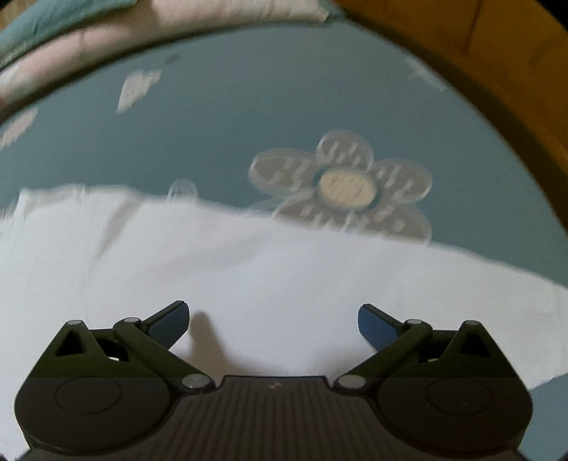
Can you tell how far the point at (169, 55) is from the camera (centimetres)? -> 38 cm.
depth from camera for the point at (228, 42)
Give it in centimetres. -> 40 cm.
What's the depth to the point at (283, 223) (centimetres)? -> 19 cm.
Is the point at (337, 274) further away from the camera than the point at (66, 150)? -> No.
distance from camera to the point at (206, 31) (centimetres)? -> 44 cm.
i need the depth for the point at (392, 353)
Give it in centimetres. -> 7 cm.
